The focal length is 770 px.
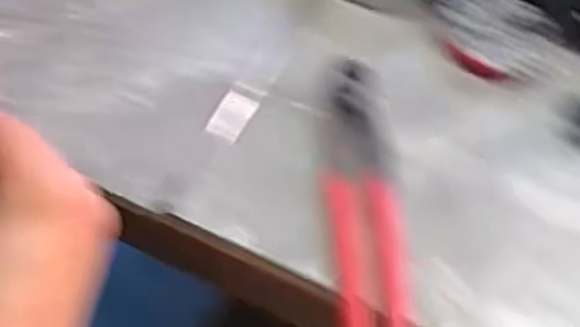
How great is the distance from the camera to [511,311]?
0.43 m

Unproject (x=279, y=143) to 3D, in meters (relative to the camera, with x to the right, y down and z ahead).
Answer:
(-0.006, -0.012, 0.476)

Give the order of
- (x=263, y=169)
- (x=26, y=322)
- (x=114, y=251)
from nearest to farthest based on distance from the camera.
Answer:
(x=26, y=322), (x=263, y=169), (x=114, y=251)

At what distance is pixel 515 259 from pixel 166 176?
20.7 cm

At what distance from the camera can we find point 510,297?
1.435ft

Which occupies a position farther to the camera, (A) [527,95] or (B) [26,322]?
(A) [527,95]

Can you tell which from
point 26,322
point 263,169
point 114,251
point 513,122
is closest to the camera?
point 26,322

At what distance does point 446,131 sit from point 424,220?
7.0cm

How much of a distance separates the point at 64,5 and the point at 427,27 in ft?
0.83

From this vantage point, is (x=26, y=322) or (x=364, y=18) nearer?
(x=26, y=322)

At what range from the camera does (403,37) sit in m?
0.55

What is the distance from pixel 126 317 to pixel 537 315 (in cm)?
75.0

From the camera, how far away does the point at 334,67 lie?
50.8 cm

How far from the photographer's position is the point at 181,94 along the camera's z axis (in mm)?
492

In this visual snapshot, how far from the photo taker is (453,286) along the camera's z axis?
1.435ft

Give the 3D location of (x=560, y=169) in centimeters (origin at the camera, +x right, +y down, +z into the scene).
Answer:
(17.1, 0.4, 50.0)

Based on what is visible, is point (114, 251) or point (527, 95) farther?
point (114, 251)

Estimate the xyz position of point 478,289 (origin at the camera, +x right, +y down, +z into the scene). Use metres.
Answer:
(0.106, 0.071, 0.438)

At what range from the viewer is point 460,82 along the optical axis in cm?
53.2

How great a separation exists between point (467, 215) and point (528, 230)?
1.51 inches

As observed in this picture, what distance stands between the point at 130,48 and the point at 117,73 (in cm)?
2.4

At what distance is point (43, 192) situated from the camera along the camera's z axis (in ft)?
0.94

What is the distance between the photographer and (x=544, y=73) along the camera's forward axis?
0.55m
